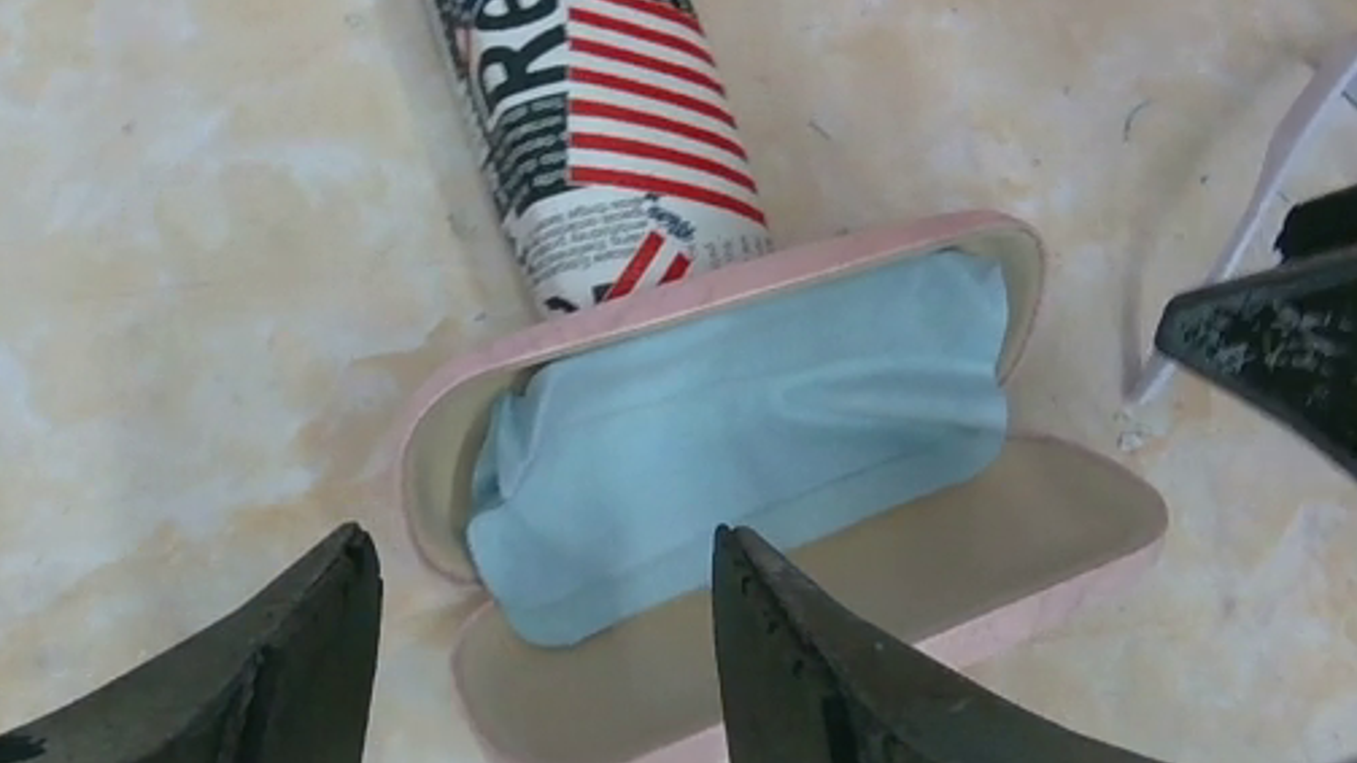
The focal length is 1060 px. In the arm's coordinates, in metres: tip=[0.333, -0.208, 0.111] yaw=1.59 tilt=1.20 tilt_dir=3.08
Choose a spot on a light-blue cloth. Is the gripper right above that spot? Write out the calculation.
Light-blue cloth: at (791, 416)
Going straight down, the gripper lands at: (473, 630)
Gap right in the image: about 0.069 m
Gap up in the image: about 0.047 m
Image right, in the arm's axes = (cos(yaw), sin(yaw)) = (cos(1.59), sin(1.59)) = (-0.019, 1.000)
Image up, in the arm's axes = (-sin(yaw), cos(yaw)) = (-1.000, -0.019)
Move = gap right * image right + gap up * image up = 0.069 * (-0.019, 1.000) + 0.047 * (-1.000, -0.019) = (-0.048, 0.068) m
Goal = tip + move = (0.333, -0.208) + (-0.048, 0.068) = (0.285, -0.140) m
Distance to move = sqrt((-0.048)^2 + 0.068^2) = 0.083 m
Lined up (within 0.02 m)? 0.083 >= 0.02, so no
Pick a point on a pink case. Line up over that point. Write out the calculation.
Pink case: at (972, 567)
Going straight down, the gripper lands at: (473, 630)
Gap right in the image: about 0.104 m
Gap up in the image: about 0.012 m
Image right, in the arm's axes = (cos(yaw), sin(yaw)) = (cos(1.59), sin(1.59)) = (-0.019, 1.000)
Image up, in the arm's axes = (-sin(yaw), cos(yaw)) = (-1.000, -0.019)
Move = gap right * image right + gap up * image up = 0.104 * (-0.019, 1.000) + 0.012 * (-1.000, -0.019) = (-0.014, 0.104) m
Goal = tip + move = (0.333, -0.208) + (-0.014, 0.104) = (0.319, -0.104) m
Distance to move = sqrt((-0.014)^2 + 0.104^2) = 0.105 m
Lined up before moving (within 0.02 m)? 0.105 >= 0.02, so no
